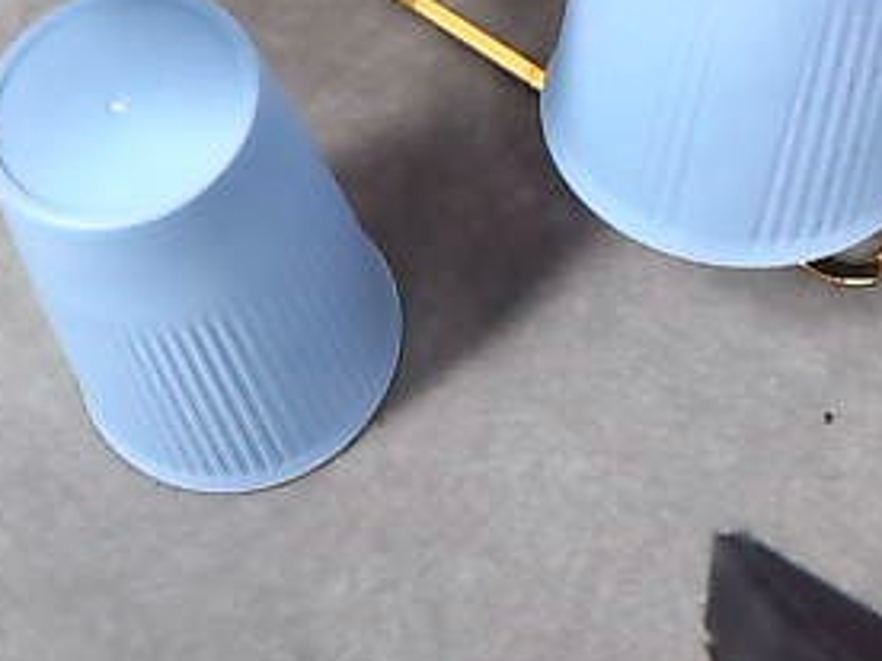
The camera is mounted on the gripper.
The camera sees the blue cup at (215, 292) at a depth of 27.9cm.
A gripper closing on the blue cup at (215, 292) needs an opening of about 6.3cm.
